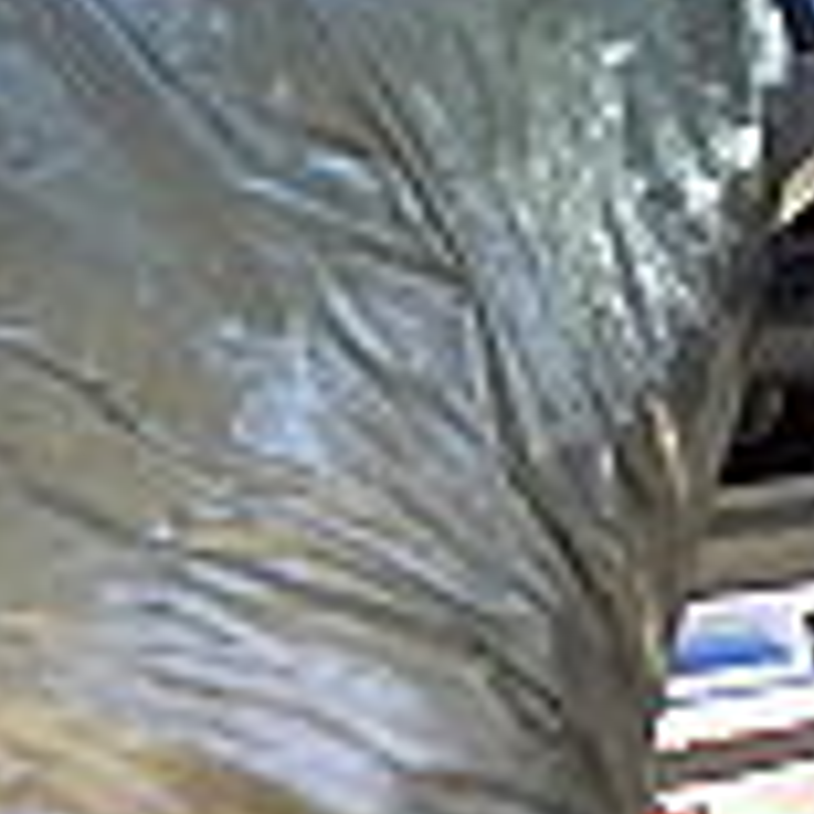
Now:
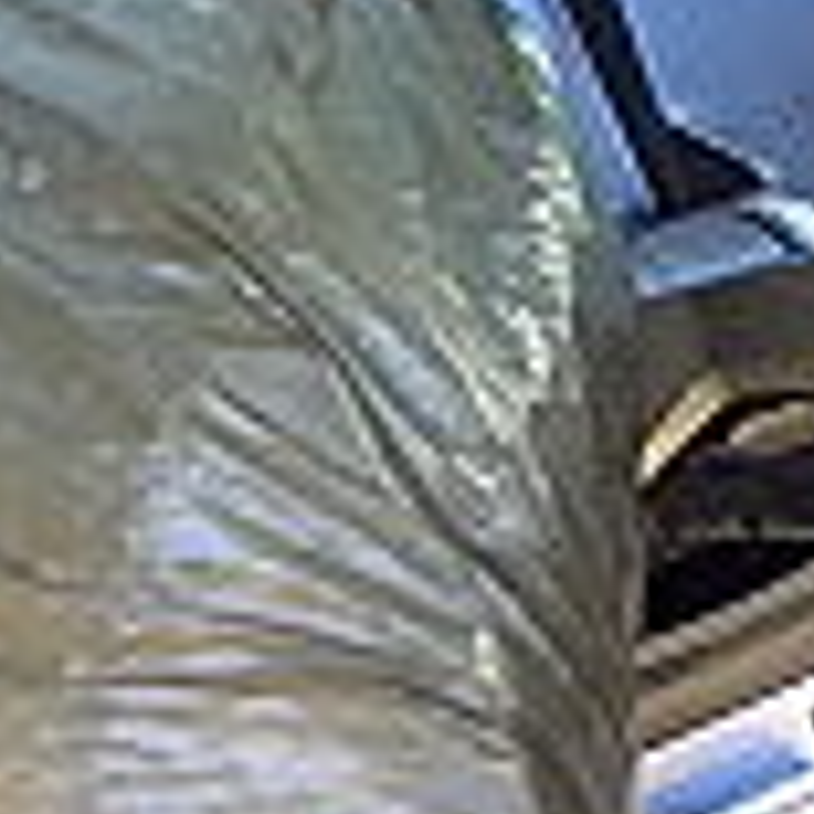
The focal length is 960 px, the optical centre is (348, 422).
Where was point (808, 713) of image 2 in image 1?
[802, 617]
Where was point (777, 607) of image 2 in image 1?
[802, 501]
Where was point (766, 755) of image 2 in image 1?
[754, 640]
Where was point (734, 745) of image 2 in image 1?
[730, 625]
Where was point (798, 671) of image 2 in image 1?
[805, 573]
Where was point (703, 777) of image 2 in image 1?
[688, 644]
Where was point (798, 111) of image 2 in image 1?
out of view
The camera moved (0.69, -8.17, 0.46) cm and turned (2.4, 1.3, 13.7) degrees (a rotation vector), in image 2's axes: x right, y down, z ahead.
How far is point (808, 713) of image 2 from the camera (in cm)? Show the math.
In image 1: (802, 617)
Lens distortion: small
Without the rotation = (802, 617) rotated by (-2.4, -1.3, -13.7) degrees = (817, 546)
Shift in y = 546 - 713 = -167 px
Pixels from centre = 546 - 422 = 124 px
Depth = (focal length · move down - pixels from centre · move ahead) / shift = (960 · (-8.17) - 124 · 0.46) / (-167) = (-7843.2 - 57.04) / (-167) = -7900.24 / (-167) = 47.3 cm
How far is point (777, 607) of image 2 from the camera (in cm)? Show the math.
In image 1: (802, 501)
Lens distortion: small
Without the rotation = (802, 501) rotated by (-2.4, -1.3, -13.7) degrees = (787, 434)
Shift in y = 434 - 607 = -173 px
Pixels from centre = 434 - 422 = 12 px
Depth = (focal length · move down - pixels from centre · move ahead) / shift = (960 · (-8.17) - 12 · 0.46) / (-173) = (-7843.2 - 5.52) / (-173) = -7848.72 / (-173) = 45.4 cm
